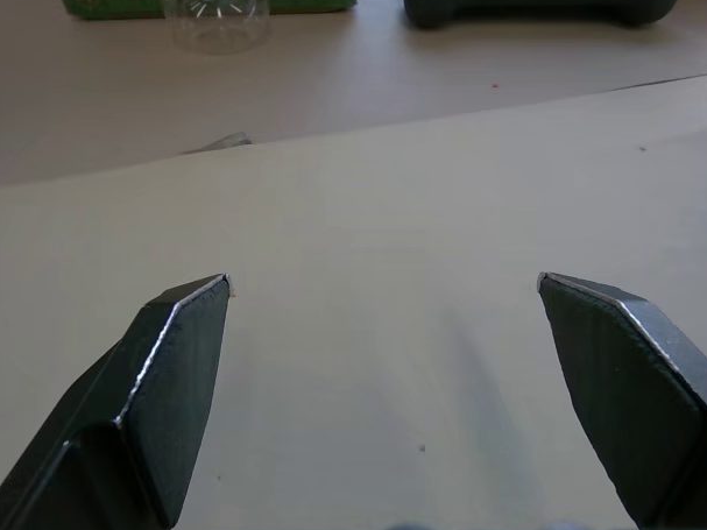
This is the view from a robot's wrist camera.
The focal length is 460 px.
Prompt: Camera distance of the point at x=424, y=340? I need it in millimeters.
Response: 152

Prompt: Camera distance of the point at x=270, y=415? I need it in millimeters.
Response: 132

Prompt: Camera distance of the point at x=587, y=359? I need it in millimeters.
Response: 83

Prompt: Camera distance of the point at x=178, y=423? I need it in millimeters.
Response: 72

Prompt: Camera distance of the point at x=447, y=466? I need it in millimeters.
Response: 125

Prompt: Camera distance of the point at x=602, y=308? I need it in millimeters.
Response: 78

